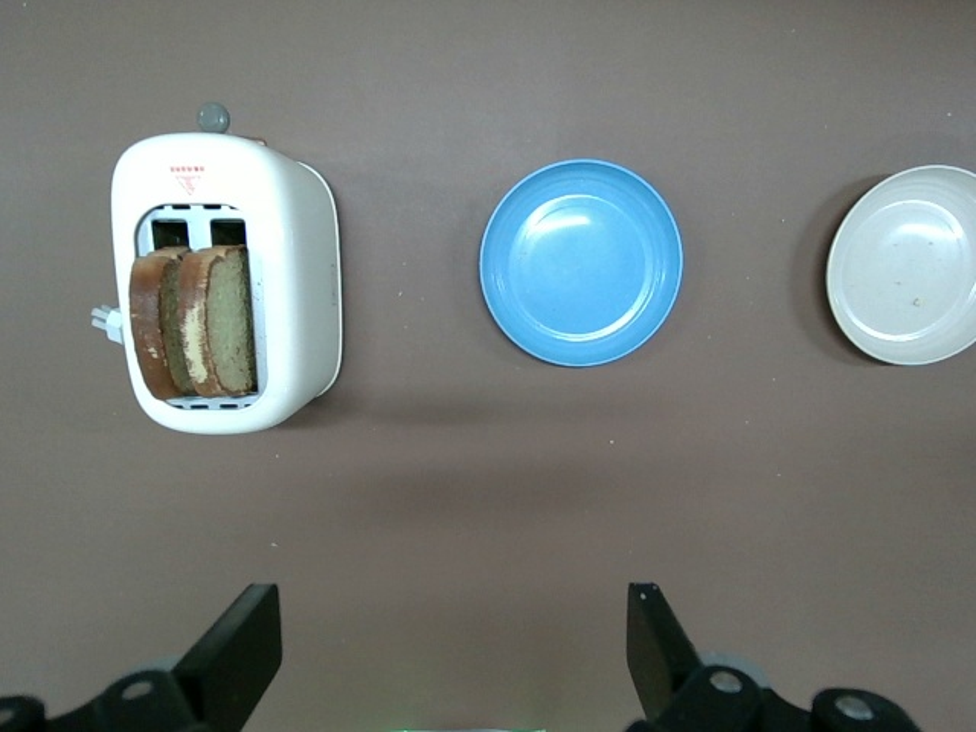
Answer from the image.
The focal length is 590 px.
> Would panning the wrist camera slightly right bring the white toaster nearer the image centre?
No
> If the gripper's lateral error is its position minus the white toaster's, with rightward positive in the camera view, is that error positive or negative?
Positive
